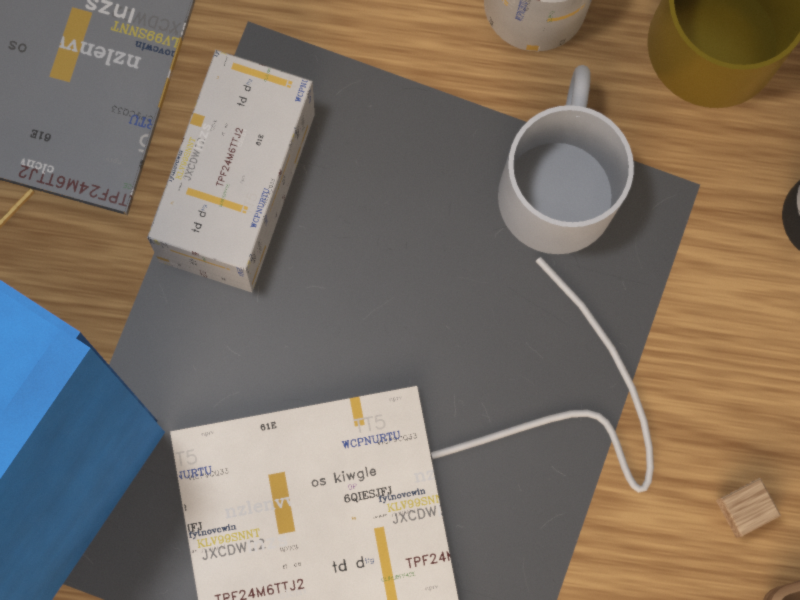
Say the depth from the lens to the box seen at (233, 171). Estimated at 108.0 centimetres.
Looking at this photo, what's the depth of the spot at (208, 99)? Maybe 108.8 centimetres.
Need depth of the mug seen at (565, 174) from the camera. 115.7 centimetres.
